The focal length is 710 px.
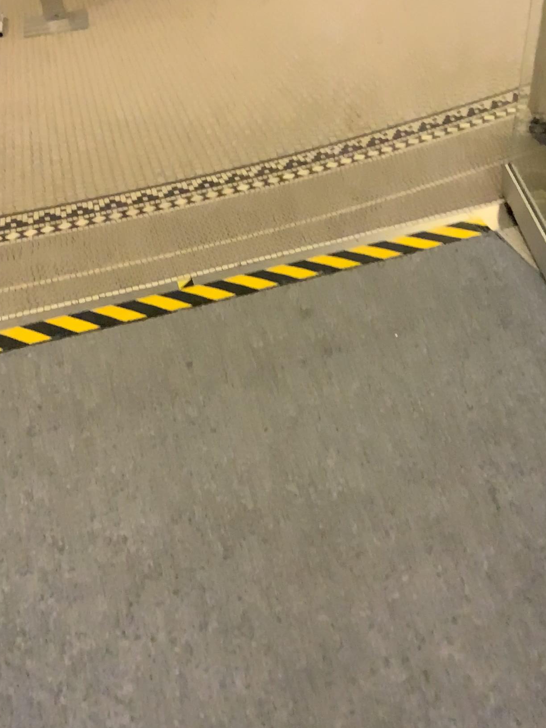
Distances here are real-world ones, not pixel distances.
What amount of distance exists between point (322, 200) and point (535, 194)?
778 millimetres

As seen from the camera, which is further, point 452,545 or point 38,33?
point 38,33

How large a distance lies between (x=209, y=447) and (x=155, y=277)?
80cm

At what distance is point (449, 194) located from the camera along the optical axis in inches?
102

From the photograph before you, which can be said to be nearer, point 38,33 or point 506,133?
point 506,133

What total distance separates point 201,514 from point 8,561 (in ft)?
1.42

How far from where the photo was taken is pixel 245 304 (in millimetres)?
2194

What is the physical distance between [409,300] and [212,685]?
4.06 ft

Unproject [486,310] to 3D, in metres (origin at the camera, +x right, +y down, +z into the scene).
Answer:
(0.62, -0.15, 2.05)

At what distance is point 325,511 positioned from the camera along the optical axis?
1.59 m

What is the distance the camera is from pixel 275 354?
6.59 ft

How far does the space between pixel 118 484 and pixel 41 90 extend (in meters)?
2.84

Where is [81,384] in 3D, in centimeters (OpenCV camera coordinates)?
(-53, 6, 198)

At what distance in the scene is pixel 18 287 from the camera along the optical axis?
2.37m

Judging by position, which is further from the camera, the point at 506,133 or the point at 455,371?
the point at 506,133

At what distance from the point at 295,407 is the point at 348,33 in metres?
3.08

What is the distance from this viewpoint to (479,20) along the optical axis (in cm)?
407

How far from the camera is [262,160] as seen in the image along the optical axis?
2927 mm

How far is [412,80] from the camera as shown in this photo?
349 centimetres

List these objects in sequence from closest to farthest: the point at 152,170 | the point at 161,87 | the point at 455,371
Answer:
1. the point at 455,371
2. the point at 152,170
3. the point at 161,87

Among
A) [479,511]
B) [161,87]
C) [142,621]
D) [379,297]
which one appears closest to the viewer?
[142,621]

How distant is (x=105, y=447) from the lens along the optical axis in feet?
5.89

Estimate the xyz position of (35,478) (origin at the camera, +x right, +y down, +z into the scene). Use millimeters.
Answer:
(-582, 279, 1748)
